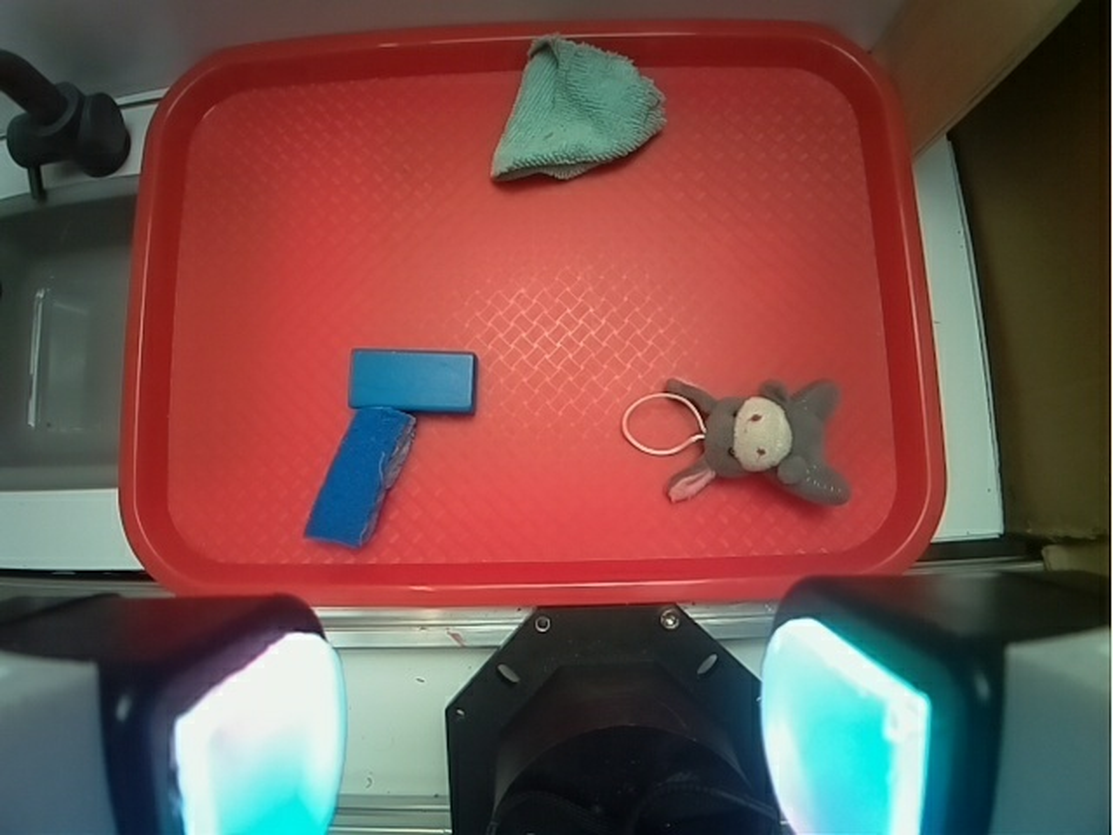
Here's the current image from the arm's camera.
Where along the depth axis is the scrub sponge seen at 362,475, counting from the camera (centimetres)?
That's 28.2 centimetres.
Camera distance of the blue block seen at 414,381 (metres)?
0.292 metres.
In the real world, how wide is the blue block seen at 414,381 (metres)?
Around 0.031 metres across.
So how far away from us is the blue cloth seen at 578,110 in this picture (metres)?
0.304 metres or so.
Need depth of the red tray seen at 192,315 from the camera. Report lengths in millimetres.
Close to 309 millimetres.
